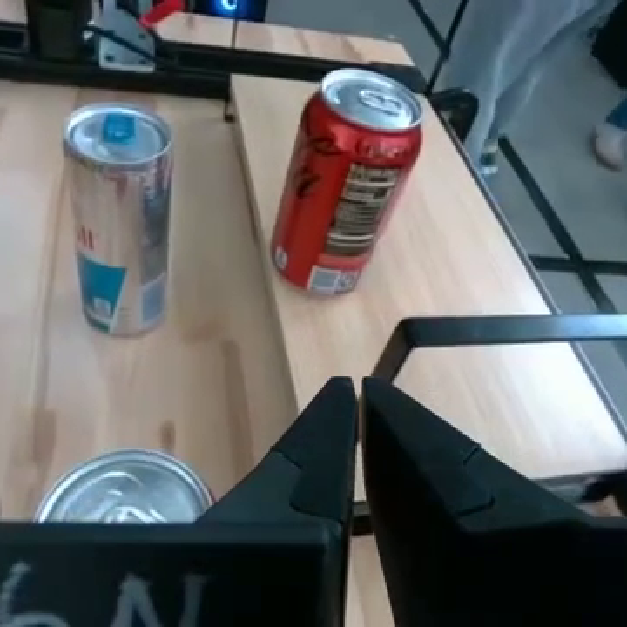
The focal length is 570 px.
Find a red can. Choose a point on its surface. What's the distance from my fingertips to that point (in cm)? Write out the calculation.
Where the fingertips would meet: pixel (368, 404), depth ≈ 10.9 cm
Red can: pixel (357, 147), depth ≈ 27.5 cm
Ahead = object depth − fingertip depth = 27.5 − 10.9 = 16.6 cm
Right of the fingertips ≈ 1.1 cm
Down from the fingertips ≈ -9.7 cm
Distance = √(ahead² + right² + down²) = √(16.6² + 1.1² + (-9.7)²) = 19.3 cm
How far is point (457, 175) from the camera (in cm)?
48.6
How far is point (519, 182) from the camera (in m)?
2.202
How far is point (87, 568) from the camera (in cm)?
3.5
